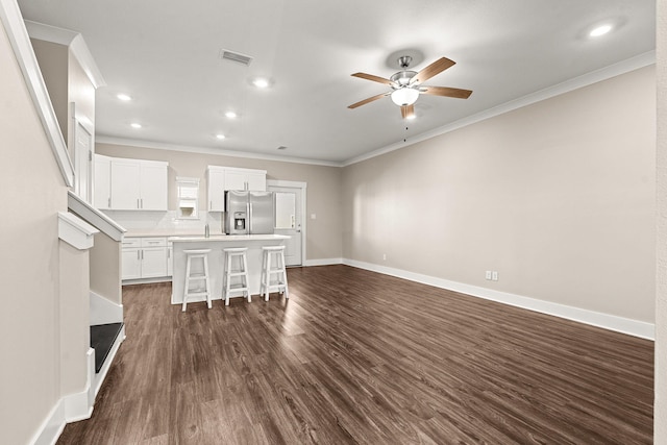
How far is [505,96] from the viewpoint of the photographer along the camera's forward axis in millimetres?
3941

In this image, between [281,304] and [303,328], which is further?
[281,304]

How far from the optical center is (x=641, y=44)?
2814 millimetres

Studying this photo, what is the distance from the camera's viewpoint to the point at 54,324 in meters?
1.66

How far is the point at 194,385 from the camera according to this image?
212cm

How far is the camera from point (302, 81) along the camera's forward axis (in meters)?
3.55

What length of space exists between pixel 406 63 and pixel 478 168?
2.27m

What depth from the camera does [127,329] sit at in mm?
3158

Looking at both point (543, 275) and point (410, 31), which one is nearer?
point (410, 31)

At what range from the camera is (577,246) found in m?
3.49

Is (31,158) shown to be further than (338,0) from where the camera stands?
No

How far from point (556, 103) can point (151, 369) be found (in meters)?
5.12

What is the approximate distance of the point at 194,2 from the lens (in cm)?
231

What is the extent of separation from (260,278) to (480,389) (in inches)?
133

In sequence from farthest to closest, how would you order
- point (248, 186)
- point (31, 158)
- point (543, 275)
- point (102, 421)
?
1. point (248, 186)
2. point (543, 275)
3. point (102, 421)
4. point (31, 158)

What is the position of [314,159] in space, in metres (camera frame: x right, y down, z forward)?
(-0.50, -1.63, 7.76)

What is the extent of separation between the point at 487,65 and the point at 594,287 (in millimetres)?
2732

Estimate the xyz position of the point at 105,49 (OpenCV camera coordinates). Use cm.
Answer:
(-222, -169, 291)

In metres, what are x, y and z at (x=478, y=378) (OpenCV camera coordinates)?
(1.08, 1.16, 2.20)

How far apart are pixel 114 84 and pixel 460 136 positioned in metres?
4.93

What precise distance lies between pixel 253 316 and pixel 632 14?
457cm

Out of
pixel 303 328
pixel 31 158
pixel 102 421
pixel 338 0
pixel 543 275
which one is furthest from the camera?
pixel 543 275

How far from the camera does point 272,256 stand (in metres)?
4.93
